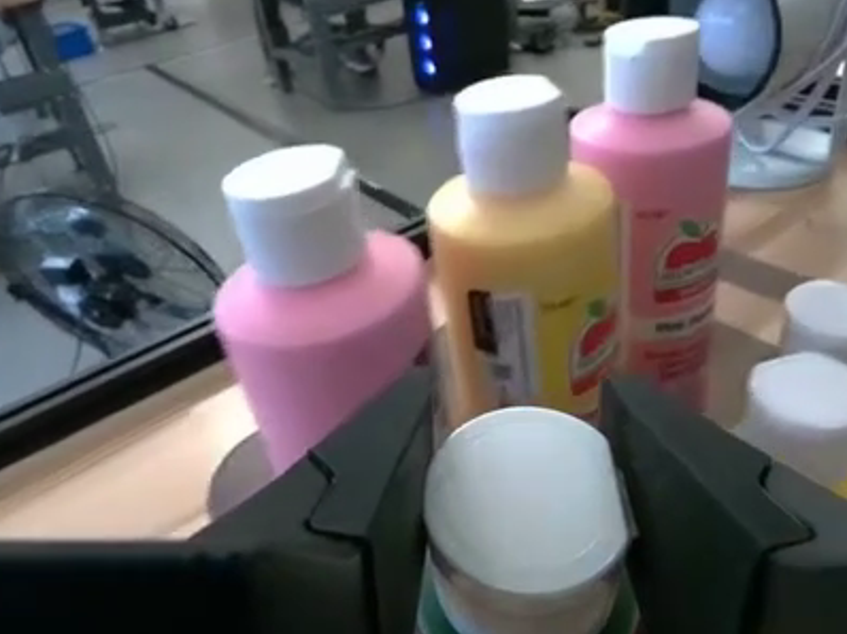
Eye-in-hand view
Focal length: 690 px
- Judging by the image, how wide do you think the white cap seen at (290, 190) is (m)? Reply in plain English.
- For the white cap seen at (290, 190), the width is 0.025 m.
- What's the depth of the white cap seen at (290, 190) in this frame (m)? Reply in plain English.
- Seen from the camera, the white cap seen at (290, 190) lies at a depth of 0.134 m.
